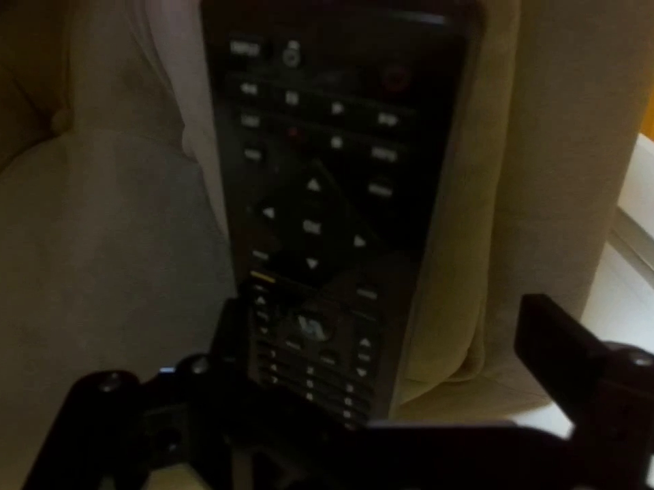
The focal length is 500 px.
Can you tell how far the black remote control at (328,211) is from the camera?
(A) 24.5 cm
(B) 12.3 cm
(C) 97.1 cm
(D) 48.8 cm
(B)
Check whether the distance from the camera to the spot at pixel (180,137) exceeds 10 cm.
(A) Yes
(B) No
(A)
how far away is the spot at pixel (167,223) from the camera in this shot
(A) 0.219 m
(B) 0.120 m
(A)
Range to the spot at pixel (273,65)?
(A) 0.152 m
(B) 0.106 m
(B)
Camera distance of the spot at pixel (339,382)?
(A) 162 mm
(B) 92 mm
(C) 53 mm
(A)
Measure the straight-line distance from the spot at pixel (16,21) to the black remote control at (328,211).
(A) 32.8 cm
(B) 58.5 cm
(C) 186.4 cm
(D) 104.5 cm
(A)
